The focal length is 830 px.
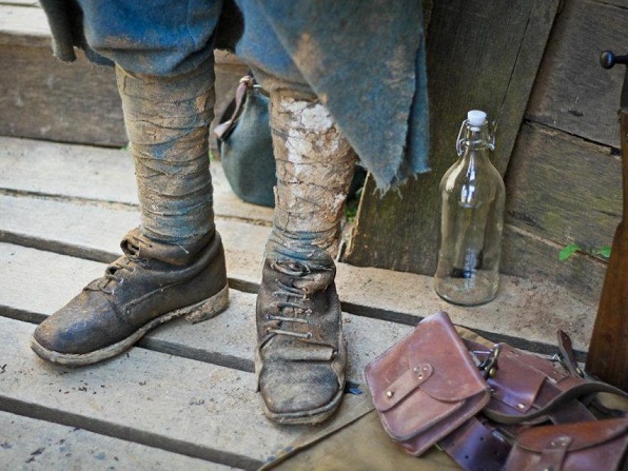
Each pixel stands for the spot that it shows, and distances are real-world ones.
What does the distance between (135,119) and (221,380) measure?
0.51m

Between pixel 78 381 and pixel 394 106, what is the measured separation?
775mm

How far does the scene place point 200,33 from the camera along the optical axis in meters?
1.37

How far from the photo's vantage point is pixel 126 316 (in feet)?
5.21

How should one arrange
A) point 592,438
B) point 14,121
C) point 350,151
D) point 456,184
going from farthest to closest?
point 14,121 > point 456,184 > point 350,151 > point 592,438

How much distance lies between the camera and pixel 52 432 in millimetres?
1438

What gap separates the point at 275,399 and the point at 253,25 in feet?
2.06

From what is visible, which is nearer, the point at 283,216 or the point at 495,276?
the point at 283,216

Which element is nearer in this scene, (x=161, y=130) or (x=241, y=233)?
(x=161, y=130)

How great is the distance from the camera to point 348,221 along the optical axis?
2076 mm

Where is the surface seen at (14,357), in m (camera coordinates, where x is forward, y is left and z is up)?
(1.59, 0.58, -0.24)

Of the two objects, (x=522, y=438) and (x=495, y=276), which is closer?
(x=522, y=438)

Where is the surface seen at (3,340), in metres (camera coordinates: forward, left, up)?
(1.64, 0.61, -0.21)

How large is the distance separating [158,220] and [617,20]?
94cm

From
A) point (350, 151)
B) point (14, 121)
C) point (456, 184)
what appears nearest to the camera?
point (350, 151)

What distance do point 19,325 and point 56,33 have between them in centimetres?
60

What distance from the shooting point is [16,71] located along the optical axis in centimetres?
235

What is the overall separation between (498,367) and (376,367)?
0.21 metres

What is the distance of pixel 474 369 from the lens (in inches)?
52.7

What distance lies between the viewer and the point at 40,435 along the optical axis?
1.43 meters

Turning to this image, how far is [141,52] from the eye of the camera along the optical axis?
1.37 meters

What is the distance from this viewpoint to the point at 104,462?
1.38 meters

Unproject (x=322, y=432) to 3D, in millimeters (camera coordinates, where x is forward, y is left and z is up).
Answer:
(1379, -15, -328)
